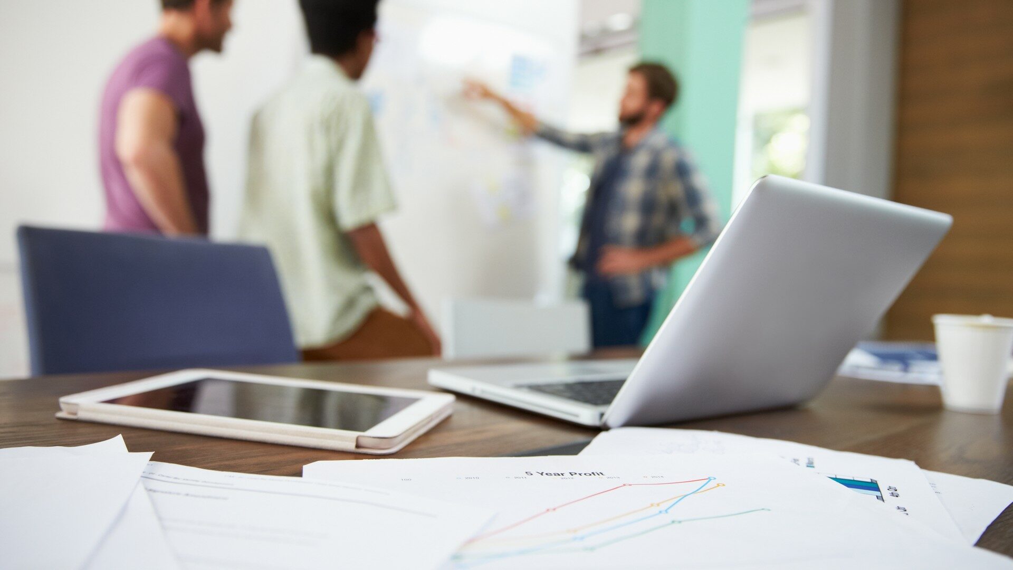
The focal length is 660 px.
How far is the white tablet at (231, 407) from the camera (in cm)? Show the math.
Edge pixels: (71, 394), (428, 429)
Physical size ≈ 29.1 cm
Size in pixels = √((428 - 71)² + (429 - 394)²) = 359 px
Depth = focal length · physical size / size in pixels = 660 · 29.1 / 359 = 53.5 cm
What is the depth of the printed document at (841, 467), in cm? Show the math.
Edge pixels: (582, 449), (963, 536)
Physical size ≈ 29.0 cm
Size in pixels = √((963 - 582)² + (536 - 449)²) = 391 px
Depth = focal length · physical size / size in pixels = 660 · 29.0 / 391 = 49.0 cm
